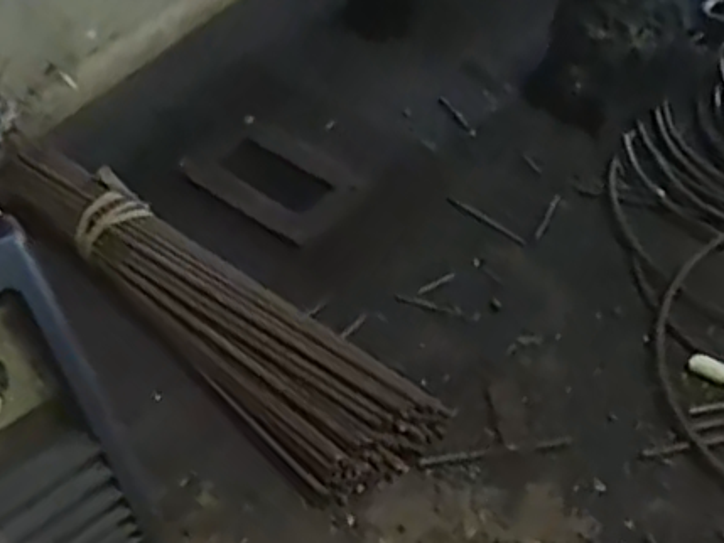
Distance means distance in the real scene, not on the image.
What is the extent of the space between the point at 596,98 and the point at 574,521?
0.323 m

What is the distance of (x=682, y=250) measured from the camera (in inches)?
24.51

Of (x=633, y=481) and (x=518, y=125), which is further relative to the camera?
(x=518, y=125)

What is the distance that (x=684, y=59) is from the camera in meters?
0.748

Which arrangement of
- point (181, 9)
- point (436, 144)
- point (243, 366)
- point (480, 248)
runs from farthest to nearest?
point (181, 9) → point (436, 144) → point (480, 248) → point (243, 366)

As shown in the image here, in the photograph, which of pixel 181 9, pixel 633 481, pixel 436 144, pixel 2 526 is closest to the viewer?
pixel 2 526

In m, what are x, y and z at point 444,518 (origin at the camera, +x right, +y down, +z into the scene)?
(0.044, 0.132, 0.514)

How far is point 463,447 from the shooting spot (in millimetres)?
542

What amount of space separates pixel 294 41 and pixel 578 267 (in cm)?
32.9

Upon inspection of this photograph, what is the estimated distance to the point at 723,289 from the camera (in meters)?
0.599

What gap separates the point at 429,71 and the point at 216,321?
295 mm

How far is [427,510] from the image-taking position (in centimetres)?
51.7

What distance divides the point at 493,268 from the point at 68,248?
11.42 inches

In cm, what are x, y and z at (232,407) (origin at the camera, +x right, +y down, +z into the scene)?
(-7.7, 8.0, 56.4)

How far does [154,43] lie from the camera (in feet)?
2.890

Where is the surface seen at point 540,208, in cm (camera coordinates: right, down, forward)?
(12.5, -4.4, 67.0)

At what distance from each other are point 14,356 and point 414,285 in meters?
0.301

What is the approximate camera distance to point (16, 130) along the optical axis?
793 mm

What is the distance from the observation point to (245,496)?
0.526 m

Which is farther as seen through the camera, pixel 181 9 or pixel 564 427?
pixel 181 9

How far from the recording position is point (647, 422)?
0.546 metres

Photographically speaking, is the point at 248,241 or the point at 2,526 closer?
the point at 2,526

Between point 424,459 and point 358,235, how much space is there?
0.176 metres
